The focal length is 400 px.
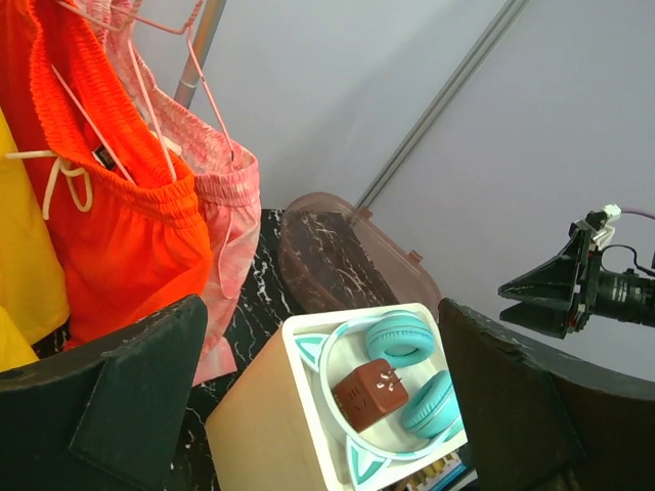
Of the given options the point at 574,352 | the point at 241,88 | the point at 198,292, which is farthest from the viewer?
the point at 574,352

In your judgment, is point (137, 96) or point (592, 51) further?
point (592, 51)

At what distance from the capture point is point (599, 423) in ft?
0.21

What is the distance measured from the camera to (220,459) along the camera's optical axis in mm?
563

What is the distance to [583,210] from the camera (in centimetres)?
80.0

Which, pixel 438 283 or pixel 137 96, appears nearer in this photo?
pixel 137 96

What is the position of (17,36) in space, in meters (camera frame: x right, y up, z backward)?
(-0.319, 0.218, -0.405)

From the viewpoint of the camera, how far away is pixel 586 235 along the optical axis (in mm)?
468

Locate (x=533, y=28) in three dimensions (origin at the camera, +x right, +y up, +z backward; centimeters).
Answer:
(44.3, 47.9, -85.4)

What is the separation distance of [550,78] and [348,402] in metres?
0.80

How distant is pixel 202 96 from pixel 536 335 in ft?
2.75

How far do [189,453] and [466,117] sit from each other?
0.92 meters

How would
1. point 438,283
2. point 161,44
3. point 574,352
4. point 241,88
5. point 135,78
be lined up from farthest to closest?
point 438,283 > point 574,352 > point 241,88 > point 161,44 > point 135,78

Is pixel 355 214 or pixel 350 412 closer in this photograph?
pixel 350 412

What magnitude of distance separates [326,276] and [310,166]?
0.922 feet

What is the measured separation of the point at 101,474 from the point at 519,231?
945mm

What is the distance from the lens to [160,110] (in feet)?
1.56

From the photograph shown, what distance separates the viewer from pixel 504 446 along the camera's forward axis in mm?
97

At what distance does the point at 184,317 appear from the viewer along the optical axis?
4.76 inches

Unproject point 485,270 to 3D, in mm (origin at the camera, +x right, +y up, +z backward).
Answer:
(375, -51, -953)

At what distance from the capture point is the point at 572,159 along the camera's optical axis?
0.81 metres

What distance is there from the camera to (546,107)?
2.771 feet

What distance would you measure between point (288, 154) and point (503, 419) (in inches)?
35.13
